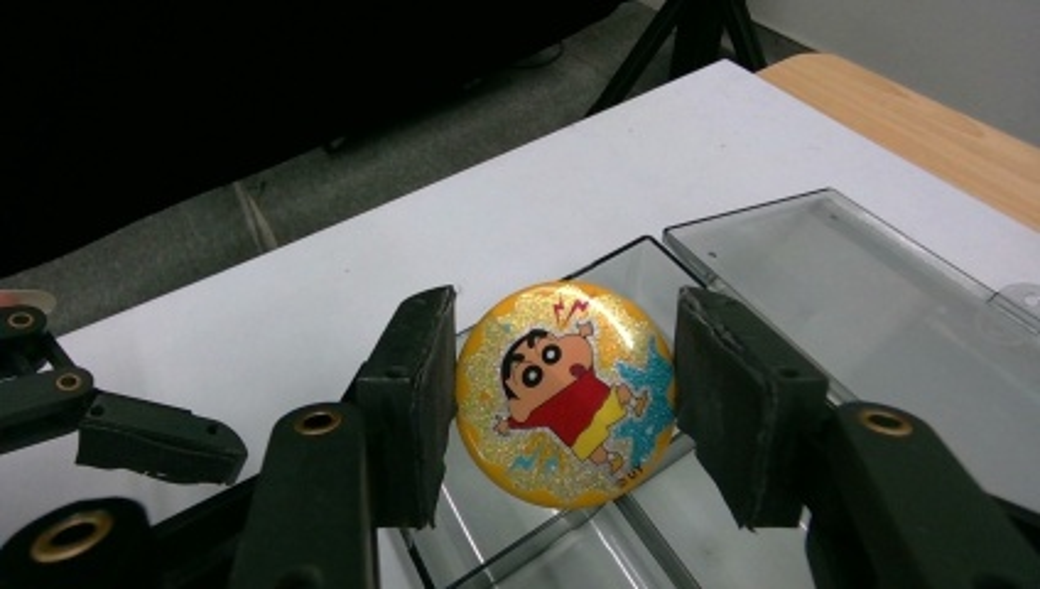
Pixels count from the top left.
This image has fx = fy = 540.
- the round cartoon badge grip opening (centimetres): 4
